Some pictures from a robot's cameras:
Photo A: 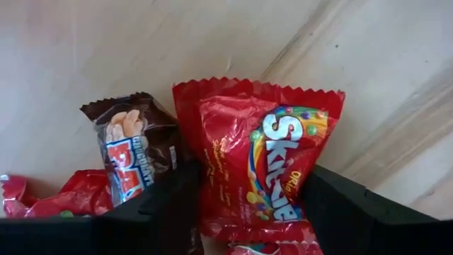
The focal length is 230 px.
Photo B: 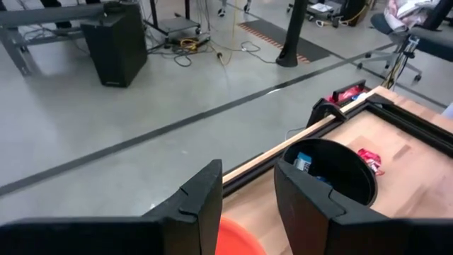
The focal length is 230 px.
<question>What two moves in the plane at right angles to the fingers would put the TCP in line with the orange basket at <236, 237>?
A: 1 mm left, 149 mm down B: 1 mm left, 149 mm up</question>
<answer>A</answer>
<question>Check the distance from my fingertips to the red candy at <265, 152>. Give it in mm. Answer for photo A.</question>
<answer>28 mm</answer>
